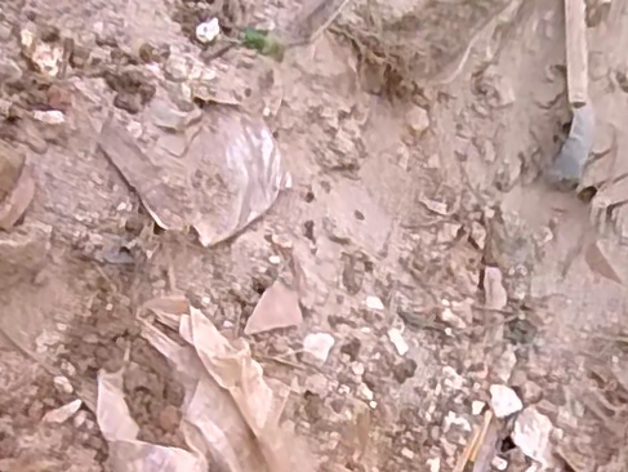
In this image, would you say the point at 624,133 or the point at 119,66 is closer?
the point at 119,66

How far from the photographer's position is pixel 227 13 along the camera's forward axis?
591 mm

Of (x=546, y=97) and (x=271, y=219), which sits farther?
(x=546, y=97)

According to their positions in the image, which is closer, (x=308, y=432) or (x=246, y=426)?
(x=246, y=426)

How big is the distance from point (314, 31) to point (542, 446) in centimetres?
35.4

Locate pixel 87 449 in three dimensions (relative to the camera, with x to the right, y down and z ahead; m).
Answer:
(-0.140, 0.132, 0.464)

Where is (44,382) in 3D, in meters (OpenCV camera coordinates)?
(-0.169, 0.092, 0.472)

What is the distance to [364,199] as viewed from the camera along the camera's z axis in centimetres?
62.1

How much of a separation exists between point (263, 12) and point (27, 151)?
0.20 m

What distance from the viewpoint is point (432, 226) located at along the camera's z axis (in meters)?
0.64

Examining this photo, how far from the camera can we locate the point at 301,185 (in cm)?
59.7

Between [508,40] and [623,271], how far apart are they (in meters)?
0.20

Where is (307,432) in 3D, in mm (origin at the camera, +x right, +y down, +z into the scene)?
(-5, 141, 548)

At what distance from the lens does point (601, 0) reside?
2.057 feet

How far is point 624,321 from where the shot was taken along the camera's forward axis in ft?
1.97

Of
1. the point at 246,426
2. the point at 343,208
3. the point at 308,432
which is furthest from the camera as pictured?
the point at 343,208

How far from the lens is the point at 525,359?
61.7 centimetres

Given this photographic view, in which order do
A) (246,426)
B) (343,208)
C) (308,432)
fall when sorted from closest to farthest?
(246,426)
(308,432)
(343,208)

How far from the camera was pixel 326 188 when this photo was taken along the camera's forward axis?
1.995ft

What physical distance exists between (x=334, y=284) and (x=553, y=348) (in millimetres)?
182

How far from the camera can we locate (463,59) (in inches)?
25.71

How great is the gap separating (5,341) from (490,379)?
0.36 m

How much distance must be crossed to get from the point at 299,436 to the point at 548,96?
1.103ft
